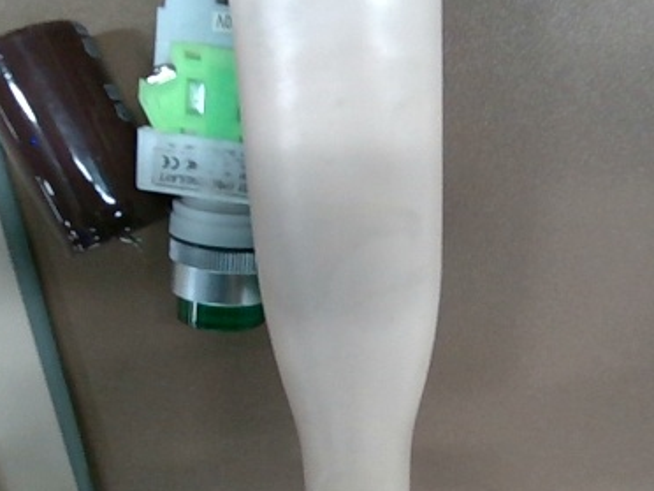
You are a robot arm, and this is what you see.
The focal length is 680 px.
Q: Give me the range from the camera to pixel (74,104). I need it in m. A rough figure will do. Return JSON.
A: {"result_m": 0.17}
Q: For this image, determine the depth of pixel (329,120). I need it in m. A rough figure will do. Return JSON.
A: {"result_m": 0.13}
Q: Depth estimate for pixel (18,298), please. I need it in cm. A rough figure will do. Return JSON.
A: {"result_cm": 20}
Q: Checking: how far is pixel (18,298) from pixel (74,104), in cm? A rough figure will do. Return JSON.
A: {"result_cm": 7}
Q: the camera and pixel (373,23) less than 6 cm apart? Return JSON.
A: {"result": false}
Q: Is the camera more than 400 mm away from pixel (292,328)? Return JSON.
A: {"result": false}
